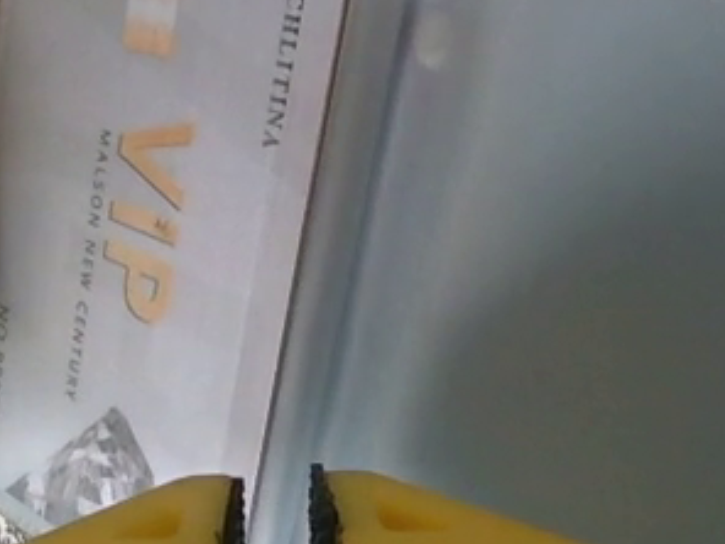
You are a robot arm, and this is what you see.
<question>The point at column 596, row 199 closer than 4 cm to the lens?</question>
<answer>no</answer>
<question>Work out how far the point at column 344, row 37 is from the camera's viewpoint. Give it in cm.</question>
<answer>10.4 cm</answer>
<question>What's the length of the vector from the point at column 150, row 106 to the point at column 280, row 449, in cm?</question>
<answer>4.6 cm</answer>
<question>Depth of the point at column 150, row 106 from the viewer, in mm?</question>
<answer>119 mm</answer>
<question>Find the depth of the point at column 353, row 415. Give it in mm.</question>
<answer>116 mm</answer>
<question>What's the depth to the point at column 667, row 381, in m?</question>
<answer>0.098 m</answer>
